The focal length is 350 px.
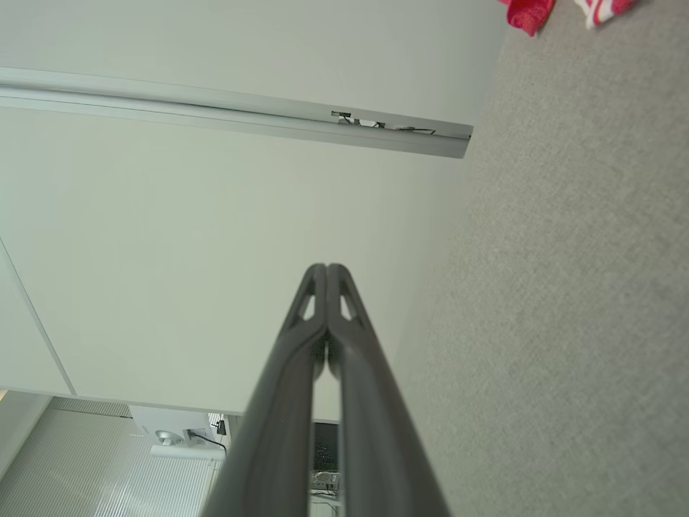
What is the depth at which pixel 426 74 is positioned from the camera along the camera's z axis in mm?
575

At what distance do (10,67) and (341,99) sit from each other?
1.881 feet

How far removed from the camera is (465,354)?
0.960 feet

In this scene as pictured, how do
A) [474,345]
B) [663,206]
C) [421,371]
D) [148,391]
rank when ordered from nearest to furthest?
[663,206] → [474,345] → [421,371] → [148,391]

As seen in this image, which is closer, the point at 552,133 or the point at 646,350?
the point at 646,350

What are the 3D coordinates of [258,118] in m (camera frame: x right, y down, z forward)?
(-0.155, -0.250, 0.616)

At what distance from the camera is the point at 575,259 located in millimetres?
186

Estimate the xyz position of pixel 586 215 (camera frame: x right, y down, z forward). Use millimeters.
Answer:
(124, -22, 181)

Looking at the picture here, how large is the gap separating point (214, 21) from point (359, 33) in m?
0.224

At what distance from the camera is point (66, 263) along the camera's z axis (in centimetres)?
80.3

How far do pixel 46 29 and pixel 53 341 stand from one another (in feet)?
2.757

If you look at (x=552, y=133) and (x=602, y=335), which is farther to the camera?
(x=552, y=133)

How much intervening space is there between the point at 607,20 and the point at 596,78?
3.0 centimetres

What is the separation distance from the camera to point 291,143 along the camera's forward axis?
641mm

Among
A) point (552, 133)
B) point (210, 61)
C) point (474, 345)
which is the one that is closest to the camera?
point (552, 133)

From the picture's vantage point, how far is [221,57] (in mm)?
551

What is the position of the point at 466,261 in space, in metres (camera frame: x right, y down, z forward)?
(0.107, 0.002, 0.315)

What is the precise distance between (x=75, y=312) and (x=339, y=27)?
0.946 metres

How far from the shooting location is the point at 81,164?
25.96 inches

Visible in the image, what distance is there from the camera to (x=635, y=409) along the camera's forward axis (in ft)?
0.477

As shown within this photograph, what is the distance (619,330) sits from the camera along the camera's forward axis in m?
0.156

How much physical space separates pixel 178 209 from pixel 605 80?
0.727 meters

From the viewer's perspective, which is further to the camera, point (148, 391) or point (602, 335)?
point (148, 391)
